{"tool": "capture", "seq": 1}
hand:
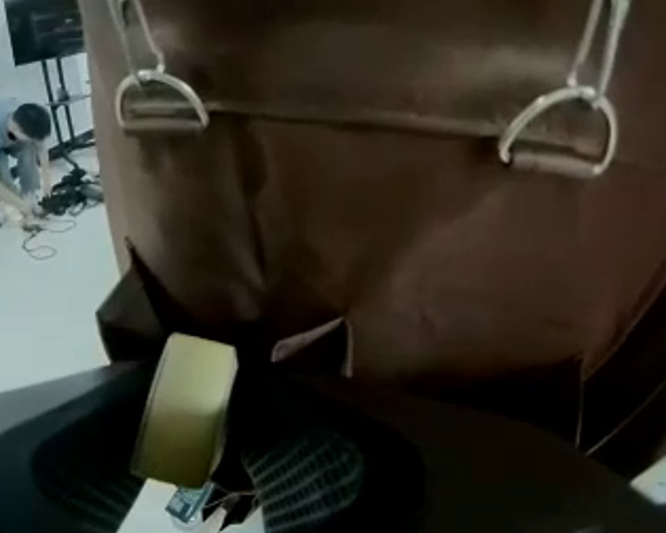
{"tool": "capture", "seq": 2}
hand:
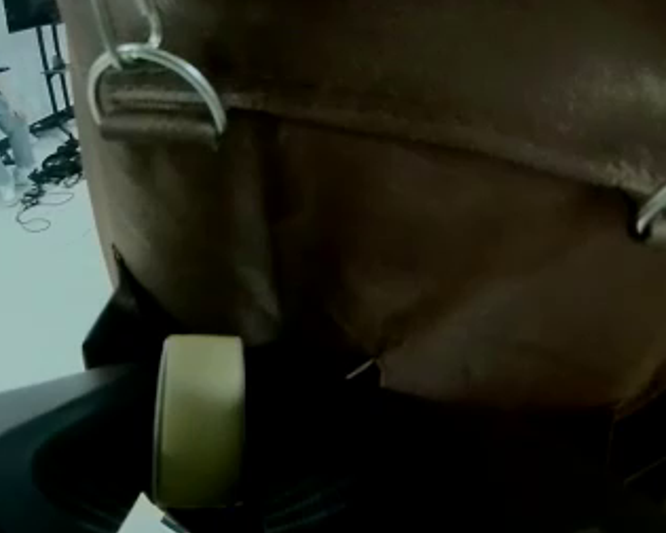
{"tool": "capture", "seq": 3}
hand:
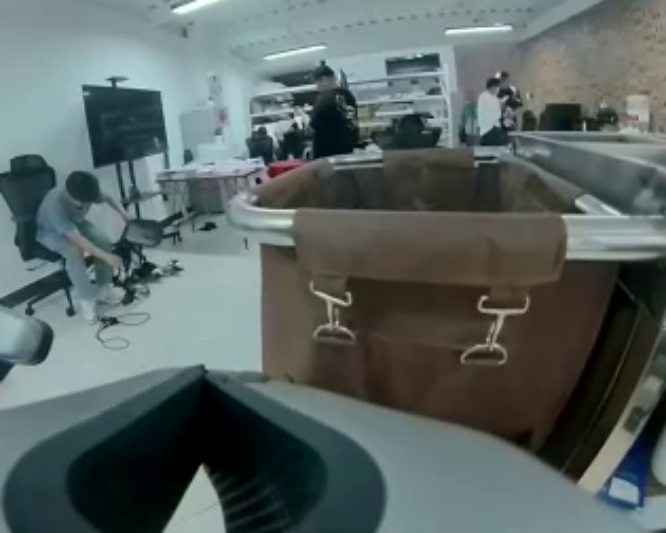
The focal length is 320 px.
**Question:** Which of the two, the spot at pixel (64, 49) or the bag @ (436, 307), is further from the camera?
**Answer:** the spot at pixel (64, 49)

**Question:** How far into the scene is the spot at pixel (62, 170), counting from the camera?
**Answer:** about 2.090 meters

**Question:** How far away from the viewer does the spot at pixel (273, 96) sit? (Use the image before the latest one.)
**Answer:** about 0.057 meters

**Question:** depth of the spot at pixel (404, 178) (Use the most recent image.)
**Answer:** about 0.580 meters

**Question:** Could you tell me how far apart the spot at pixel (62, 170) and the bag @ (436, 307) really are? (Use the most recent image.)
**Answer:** about 3.229 meters

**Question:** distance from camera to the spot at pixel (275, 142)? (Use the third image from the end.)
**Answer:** about 0.093 meters

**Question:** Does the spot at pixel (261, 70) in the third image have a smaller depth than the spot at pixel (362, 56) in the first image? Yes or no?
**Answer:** no

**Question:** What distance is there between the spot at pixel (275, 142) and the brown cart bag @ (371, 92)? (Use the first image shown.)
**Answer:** about 0.032 meters

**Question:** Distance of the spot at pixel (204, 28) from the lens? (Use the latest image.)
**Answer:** about 3.664 meters

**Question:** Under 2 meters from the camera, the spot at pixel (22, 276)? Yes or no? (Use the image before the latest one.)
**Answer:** yes

